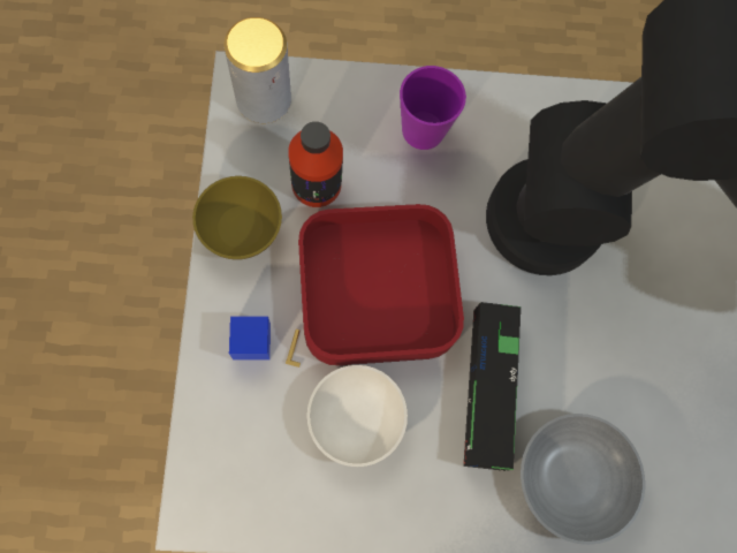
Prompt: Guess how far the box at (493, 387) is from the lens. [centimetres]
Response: The camera is 78.8 centimetres from the box at (493, 387).

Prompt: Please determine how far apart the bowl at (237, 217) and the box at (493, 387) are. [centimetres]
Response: About 34.3 centimetres.

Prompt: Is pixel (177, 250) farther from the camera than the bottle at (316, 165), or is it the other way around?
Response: Pixel (177, 250), by depth.

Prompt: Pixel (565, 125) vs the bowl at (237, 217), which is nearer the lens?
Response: Looks like pixel (565, 125).

